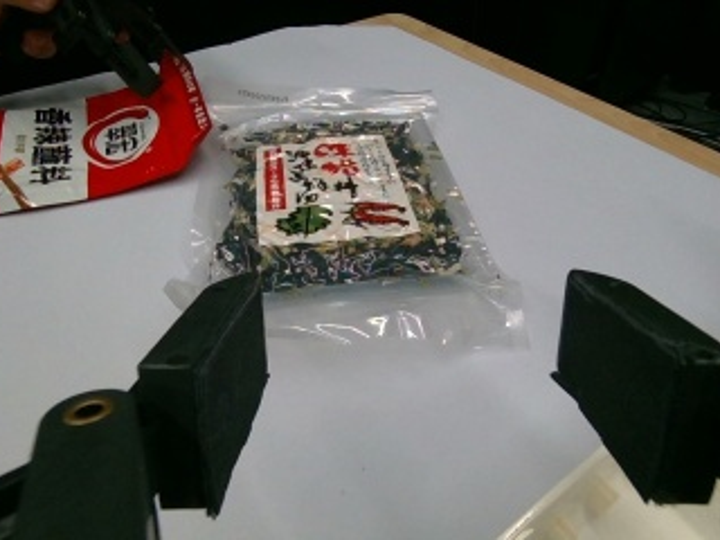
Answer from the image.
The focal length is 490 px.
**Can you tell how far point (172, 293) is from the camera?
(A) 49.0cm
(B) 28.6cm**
B

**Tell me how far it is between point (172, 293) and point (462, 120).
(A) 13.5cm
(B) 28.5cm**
B

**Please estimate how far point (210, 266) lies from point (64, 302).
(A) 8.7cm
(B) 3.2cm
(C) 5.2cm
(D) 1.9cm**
A

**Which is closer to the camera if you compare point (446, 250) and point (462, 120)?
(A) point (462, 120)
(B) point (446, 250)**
B

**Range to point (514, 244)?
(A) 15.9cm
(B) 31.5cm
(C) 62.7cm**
B

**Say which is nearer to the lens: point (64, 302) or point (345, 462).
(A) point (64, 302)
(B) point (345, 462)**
B

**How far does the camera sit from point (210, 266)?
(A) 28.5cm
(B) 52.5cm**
A

